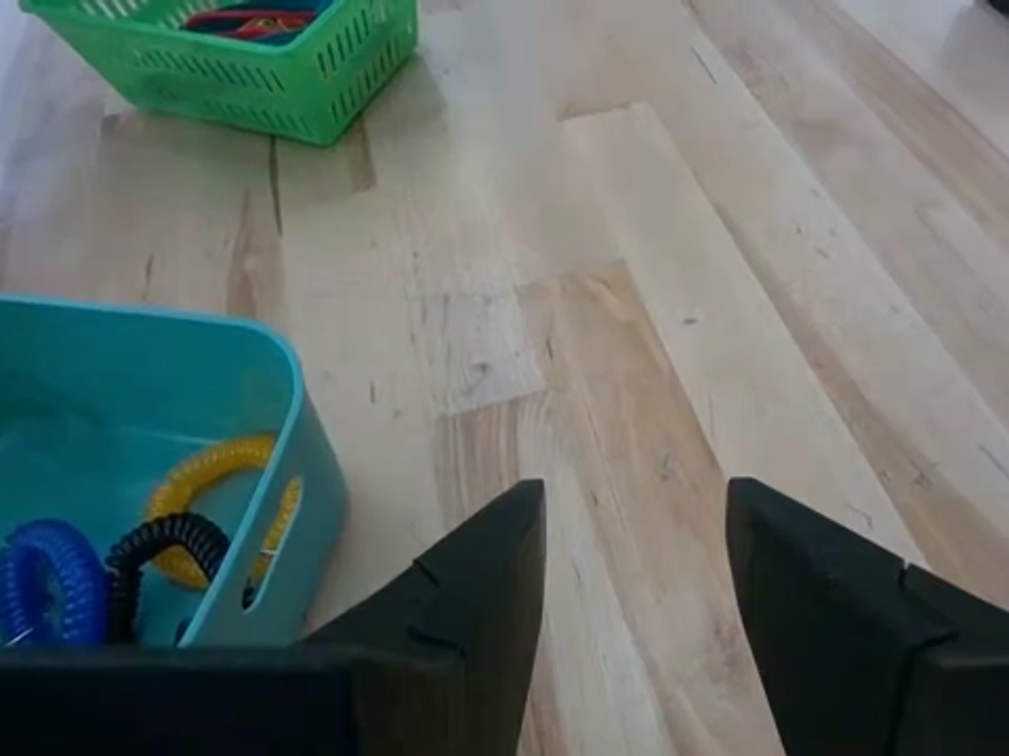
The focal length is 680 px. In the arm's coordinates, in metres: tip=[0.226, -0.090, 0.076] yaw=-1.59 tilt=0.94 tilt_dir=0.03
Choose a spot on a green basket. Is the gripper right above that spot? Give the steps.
Green basket: at (289, 91)
Where the gripper would land: (639, 640)
Gap right in the image ~ -0.138 m
Gap up in the image ~ 0.216 m
Image right, in the arm's axes = (cos(yaw), sin(yaw)) = (cos(-1.59), sin(-1.59)) = (-0.019, -1.000)
Image up, in the arm's axes = (-sin(yaw), cos(yaw)) = (1.000, -0.019)
Move = gap right * image right + gap up * image up = -0.138 * (-0.019, -1.000) + 0.216 * (1.000, -0.019) = (0.219, 0.134) m
Target = tip + move = (0.226, -0.090) + (0.219, 0.134) = (0.445, 0.044) m
Distance to move = sqrt(0.219**2 + 0.134**2) = 0.257 m
Lined up (within 0.02 m)? 0.257 >= 0.02, so no
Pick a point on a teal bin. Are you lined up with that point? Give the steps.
Teal bin: at (64, 395)
Where the gripper would land: (639, 640)
Gap right in the image ~ -0.187 m
Gap up in the image ~ 0.075 m
Image right, in the arm's axes = (cos(yaw), sin(yaw)) = (cos(-1.59), sin(-1.59)) = (-0.019, -1.000)
Image up, in the arm's axes = (-sin(yaw), cos(yaw)) = (1.000, -0.019)
Move = gap right * image right + gap up * image up = -0.187 * (-0.019, -1.000) + 0.075 * (1.000, -0.019) = (0.079, 0.186) m
Target = tip + move = (0.226, -0.090) + (0.079, 0.186) = (0.305, 0.096) m
Distance to move = sqrt(0.079**2 + 0.186**2) = 0.202 m
Lined up (within 0.02 m)? 0.202 >= 0.02, so no
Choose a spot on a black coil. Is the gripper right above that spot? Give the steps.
Black coil: at (186, 532)
Where the gripper would land: (639, 640)
Gap right in the image ~ -0.123 m
Gap up in the image ~ 0.024 m
Image right, in the arm's axes = (cos(yaw), sin(yaw)) = (cos(-1.59), sin(-1.59)) = (-0.019, -1.000)
Image up, in the arm's axes = (-sin(yaw), cos(yaw)) = (1.000, -0.019)
Move = gap right * image right + gap up * image up = -0.123 * (-0.019, -1.000) + 0.024 * (1.000, -0.019) = (0.026, 0.123) m
Target = tip + move = (0.226, -0.090) + (0.026, 0.123) = (0.252, 0.033) m
Distance to move = sqrt(0.026**2 + 0.123**2) = 0.126 m
Lined up (within 0.02 m)? 0.126 >= 0.02, so no
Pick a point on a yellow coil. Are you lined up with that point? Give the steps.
Yellow coil: at (238, 454)
Where the gripper would land: (639, 640)
Gap right in the image ~ -0.125 m
Gap up in the image ~ 0.057 m
Image right, in the arm's axes = (cos(yaw), sin(yaw)) = (cos(-1.59), sin(-1.59)) = (-0.019, -1.000)
Image up, in the arm's axes = (-sin(yaw), cos(yaw)) = (1.000, -0.019)
Move = gap right * image right + gap up * image up = -0.125 * (-0.019, -1.000) + 0.057 * (1.000, -0.019) = (0.059, 0.124) m
Target = tip + move = (0.226, -0.090) + (0.059, 0.124) = (0.285, 0.034) m
Distance to move = sqrt(0.059**2 + 0.124**2) = 0.137 m
Lined up (within 0.02 m)? 0.137 >= 0.02, so no
